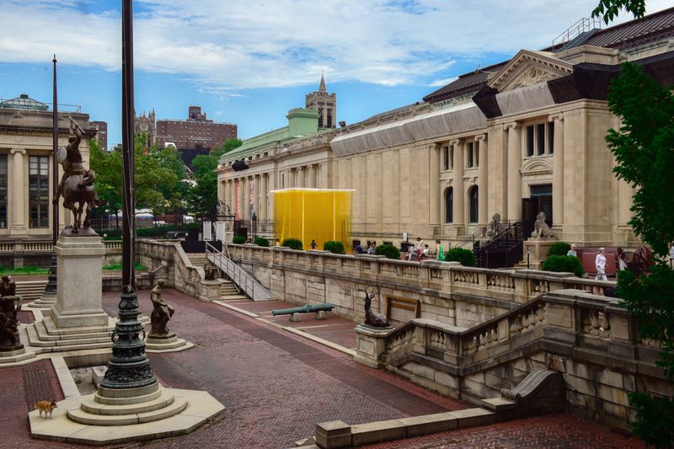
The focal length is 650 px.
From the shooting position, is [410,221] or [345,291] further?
[410,221]

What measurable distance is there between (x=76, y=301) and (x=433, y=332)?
12458 millimetres

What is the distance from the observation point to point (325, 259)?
33.8m

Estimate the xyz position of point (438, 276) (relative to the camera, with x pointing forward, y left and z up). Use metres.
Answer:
(24.77, -3.84, -1.98)

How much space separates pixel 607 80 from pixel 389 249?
50.3 feet

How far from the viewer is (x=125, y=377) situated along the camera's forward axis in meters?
13.9

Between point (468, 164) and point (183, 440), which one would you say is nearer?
point (183, 440)

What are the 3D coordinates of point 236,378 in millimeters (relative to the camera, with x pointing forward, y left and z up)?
(18859, 2904, -4447)

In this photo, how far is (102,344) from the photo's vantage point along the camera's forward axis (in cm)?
2186

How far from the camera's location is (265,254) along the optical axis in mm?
41719

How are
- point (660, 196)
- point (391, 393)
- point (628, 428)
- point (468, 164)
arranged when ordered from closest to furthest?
point (660, 196), point (628, 428), point (391, 393), point (468, 164)

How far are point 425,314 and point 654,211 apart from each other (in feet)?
57.9

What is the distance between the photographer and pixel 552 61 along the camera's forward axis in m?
36.9

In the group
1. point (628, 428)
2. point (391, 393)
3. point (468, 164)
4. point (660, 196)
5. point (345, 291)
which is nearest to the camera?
point (660, 196)

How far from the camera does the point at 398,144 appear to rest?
5675 cm

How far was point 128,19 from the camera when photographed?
13.8 meters

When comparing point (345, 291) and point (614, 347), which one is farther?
point (345, 291)

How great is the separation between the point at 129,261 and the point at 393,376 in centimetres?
880

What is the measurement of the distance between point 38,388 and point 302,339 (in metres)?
10.9

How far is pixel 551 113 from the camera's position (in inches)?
1516

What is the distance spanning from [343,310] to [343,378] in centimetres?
1307

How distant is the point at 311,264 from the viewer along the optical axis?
116 feet

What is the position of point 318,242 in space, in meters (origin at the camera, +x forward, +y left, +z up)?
(55.91, 1.55, -1.51)
